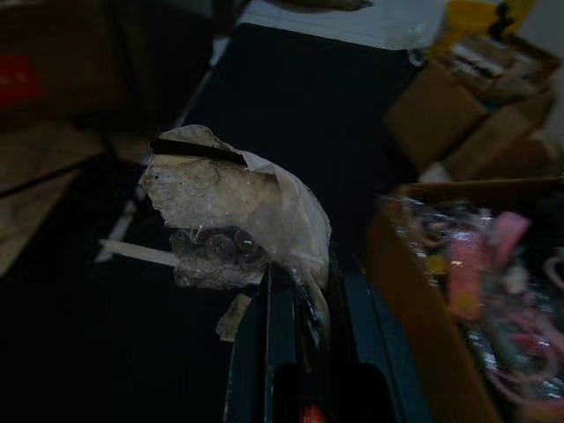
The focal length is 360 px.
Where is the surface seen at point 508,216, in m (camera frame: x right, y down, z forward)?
(0.391, 0.015, 0.618)

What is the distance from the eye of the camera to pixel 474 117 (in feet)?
3.07

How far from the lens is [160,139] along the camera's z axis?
4.62 inches

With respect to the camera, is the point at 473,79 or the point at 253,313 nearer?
the point at 253,313

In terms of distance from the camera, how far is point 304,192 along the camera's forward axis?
0.11 m

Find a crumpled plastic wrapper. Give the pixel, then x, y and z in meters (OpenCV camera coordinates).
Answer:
[233, 221], at (-0.015, 0.004, 0.107)

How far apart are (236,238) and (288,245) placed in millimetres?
17

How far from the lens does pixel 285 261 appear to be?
0.321ft

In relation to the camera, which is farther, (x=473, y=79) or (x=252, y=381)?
(x=473, y=79)

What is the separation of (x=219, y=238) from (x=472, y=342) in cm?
54.2

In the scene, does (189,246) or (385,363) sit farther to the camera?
(189,246)

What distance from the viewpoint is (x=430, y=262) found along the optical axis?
0.57m

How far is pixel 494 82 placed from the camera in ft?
3.06

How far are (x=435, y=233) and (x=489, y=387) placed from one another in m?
0.23

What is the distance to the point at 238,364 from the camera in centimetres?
7.0

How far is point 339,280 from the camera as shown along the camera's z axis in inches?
3.31

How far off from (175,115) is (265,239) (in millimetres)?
1173

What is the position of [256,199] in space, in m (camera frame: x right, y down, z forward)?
(-0.008, -0.002, 0.108)
